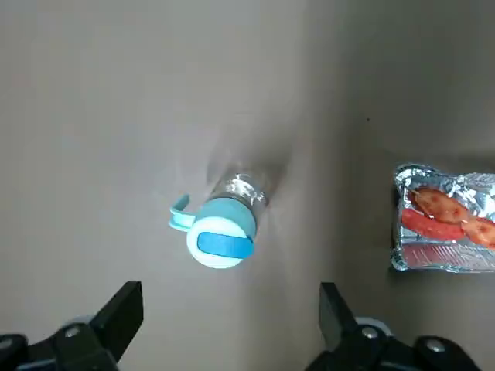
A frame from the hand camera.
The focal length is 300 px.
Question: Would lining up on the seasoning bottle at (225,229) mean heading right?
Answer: no

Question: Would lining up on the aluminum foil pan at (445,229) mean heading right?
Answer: yes

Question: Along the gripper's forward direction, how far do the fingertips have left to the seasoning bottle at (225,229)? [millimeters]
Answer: 127

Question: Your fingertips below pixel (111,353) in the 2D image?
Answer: no

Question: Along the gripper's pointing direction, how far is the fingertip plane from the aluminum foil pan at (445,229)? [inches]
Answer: 11.9

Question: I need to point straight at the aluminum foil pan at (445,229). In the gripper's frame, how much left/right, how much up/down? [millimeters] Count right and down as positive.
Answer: (305, 48)

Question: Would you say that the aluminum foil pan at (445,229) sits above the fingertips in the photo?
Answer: yes

